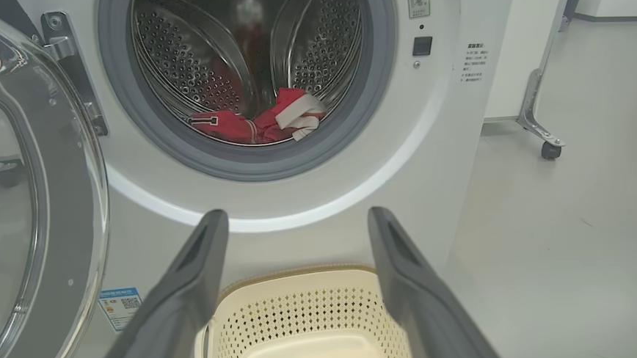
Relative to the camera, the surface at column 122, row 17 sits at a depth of 0.324 meters.
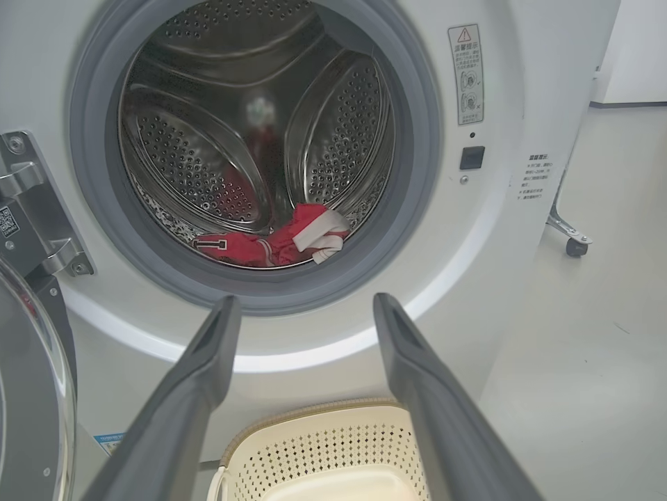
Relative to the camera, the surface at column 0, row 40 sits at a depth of 0.190 meters.
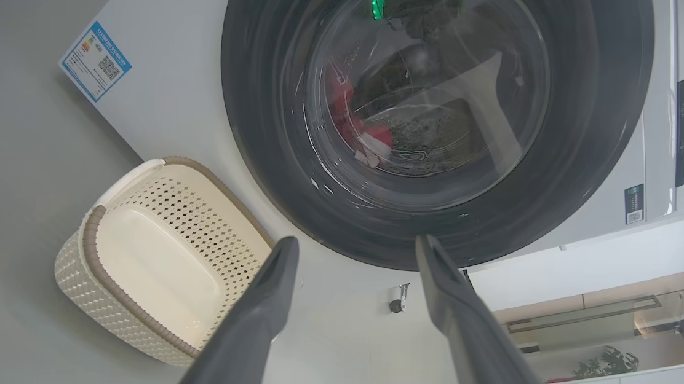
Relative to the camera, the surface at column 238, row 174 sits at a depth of 0.441 meters.
